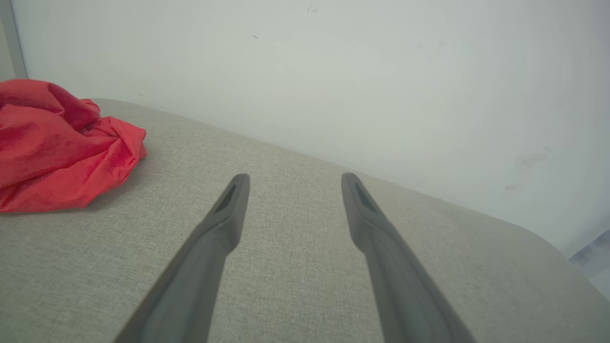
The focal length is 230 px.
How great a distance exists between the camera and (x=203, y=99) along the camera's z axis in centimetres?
62.0

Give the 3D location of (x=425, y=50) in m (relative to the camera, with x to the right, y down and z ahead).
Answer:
(0.287, -0.266, 0.535)

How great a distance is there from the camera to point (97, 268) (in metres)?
0.187

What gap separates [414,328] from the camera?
1.97 inches

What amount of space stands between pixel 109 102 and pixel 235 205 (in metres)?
0.508

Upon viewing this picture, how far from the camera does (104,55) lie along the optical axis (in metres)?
0.573

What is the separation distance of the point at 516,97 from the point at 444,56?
23.2 cm

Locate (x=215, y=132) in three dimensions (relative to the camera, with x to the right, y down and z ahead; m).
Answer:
(-0.172, -0.063, 0.455)

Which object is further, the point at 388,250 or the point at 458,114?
the point at 458,114

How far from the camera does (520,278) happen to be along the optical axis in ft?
1.160

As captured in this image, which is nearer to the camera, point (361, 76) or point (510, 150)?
point (361, 76)

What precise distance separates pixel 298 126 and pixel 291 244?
0.426 m

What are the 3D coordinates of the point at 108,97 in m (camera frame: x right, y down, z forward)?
(-0.540, -0.185, 0.631)

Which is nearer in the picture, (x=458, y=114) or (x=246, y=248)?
(x=246, y=248)

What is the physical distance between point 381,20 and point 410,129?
0.283m

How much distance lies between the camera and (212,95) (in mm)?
612

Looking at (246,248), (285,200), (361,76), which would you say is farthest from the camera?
(361,76)

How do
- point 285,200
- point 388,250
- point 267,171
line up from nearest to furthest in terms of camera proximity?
point 388,250 < point 285,200 < point 267,171

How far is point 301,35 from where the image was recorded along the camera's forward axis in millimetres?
532

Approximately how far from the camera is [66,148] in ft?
0.706

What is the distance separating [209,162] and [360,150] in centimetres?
45.1

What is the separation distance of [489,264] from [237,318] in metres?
0.385

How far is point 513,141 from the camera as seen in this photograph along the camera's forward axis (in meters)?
0.633
